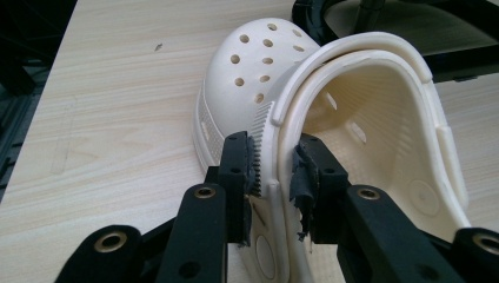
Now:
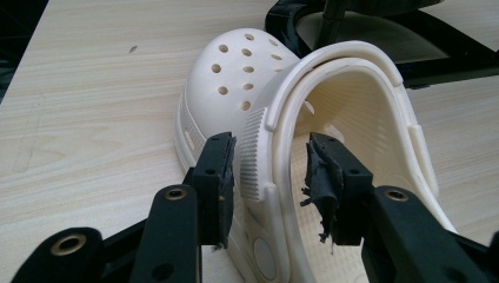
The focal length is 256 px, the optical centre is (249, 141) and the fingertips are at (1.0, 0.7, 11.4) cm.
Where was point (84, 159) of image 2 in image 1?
[115, 161]
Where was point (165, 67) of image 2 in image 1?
[190, 65]
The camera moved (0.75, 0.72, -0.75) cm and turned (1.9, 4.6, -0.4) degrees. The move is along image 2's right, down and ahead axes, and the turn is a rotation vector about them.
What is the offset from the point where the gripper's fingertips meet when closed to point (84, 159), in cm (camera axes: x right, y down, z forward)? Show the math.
Same point in image 1: (115, 161)
Lens distortion: small
Without the rotation = (115, 161) rotated by (-1.9, -4.6, 0.4) degrees = (87, 170)
Shift in y = 170 - 159 = 11 px
Pixels from centre = 170 - 141 = 29 px
Depth = (focal length · move down - pixels from centre · move ahead) / shift = (256 · 0.72 - 29 · (-0.75)) / 11 = (184.32 - (-21.75)) / 11 = 206.07 / 11 = 18.7 cm
Right of the camera = (x - centre x) · depth / focal length = (84 - 249) · 18.7 / 256 = -12.1 cm
Down from the camera = (y - centre y) · depth / focal length = (159 - 141) · 18.7 / 256 = 1.3 cm
Offset = (right, down, depth) - fingertips = (-12.1, 1.3, 18.7) - (1.0, 0.7, 11.4) = (-13.1, 0.6, 7.3) cm
Between the fingers? no
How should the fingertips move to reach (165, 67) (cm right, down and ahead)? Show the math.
Same point in image 1: (190, 65)
Lens distortion: small
Without the rotation = (190, 65) rotated by (-1.9, -4.6, 0.4) degrees = (169, 72)
Shift in y = 72 - 67 = 5 px, too small to triangulate
Estimated depth ≈ 27.4 cm
Right of the camera = (x - centre x) · depth / focal length = (165 - 249) · 27.4 / 256 = -9.0 cm
Down from the camera = (y - centre y) · depth / focal length = (67 - 141) · 27.4 / 256 = -7.9 cm
Offset = (right, down, depth) - fingertips = (-9.0, -7.9, 27.4) - (1.0, 0.7, 11.4) = (-10.0, -8.6, 16.0) cm
Between the fingers? no
